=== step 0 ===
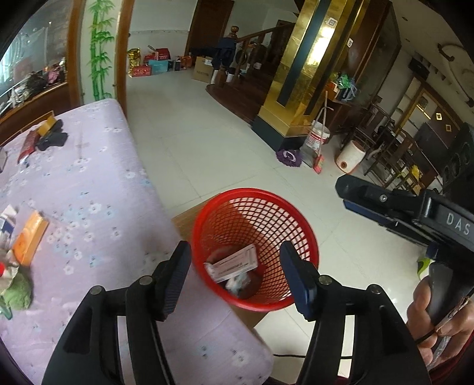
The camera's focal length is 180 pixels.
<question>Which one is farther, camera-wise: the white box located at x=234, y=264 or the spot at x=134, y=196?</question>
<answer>The white box located at x=234, y=264 sits farther back.</answer>
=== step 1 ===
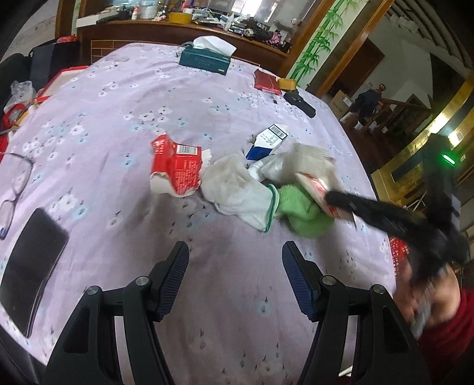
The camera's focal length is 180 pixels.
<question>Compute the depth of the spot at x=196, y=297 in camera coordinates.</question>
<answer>Around 16.8 centimeters.</answer>
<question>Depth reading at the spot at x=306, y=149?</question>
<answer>Around 20.7 centimeters.</answer>
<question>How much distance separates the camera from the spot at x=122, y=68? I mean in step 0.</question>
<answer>Somewhere near 56.4 centimeters.</answer>
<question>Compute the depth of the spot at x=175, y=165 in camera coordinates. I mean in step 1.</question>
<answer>Somewhere near 23.1 centimeters.</answer>
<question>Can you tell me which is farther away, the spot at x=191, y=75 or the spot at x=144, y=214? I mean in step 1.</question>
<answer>That's the spot at x=191, y=75.</answer>
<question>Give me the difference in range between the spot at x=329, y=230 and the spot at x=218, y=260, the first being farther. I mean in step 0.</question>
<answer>The spot at x=329, y=230 is farther by 98.4 centimeters.</answer>
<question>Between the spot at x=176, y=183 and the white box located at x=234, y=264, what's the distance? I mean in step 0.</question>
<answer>108.9 centimeters or so.</answer>
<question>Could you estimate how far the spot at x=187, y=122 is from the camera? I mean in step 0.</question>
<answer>Maybe 186.8 centimeters.</answer>
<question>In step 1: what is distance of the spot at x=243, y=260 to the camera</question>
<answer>It's 20.8 centimeters away.</answer>
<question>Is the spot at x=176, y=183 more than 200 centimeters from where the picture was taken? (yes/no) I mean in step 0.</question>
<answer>No.</answer>
